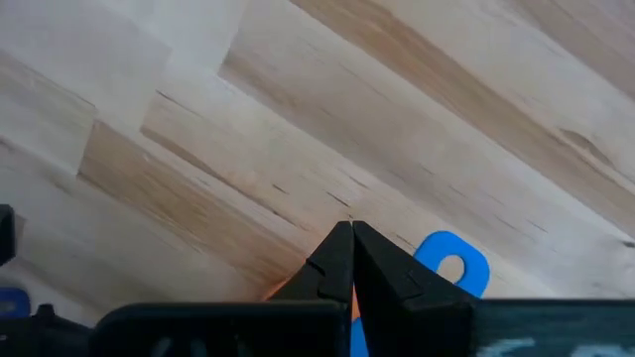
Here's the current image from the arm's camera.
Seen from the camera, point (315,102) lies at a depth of 14.6 cm.
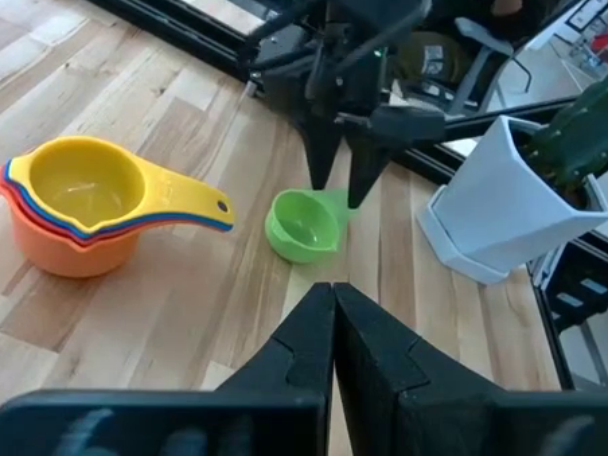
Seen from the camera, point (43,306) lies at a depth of 27.0 cm.
